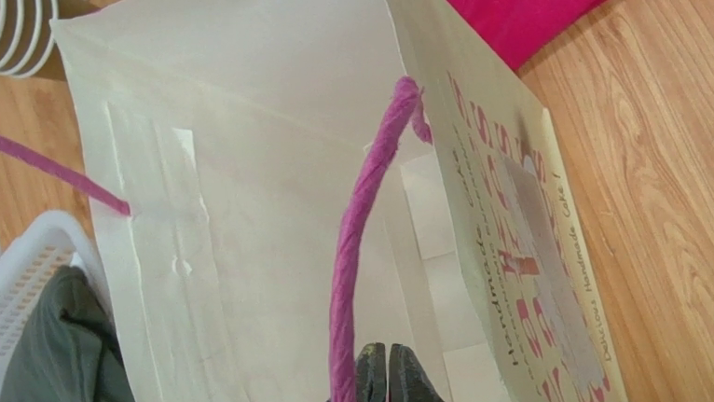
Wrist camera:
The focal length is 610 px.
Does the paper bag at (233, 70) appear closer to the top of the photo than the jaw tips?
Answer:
Yes.
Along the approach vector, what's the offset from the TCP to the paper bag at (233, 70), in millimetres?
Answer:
123 millimetres more.
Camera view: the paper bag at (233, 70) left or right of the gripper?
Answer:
I'd say left.
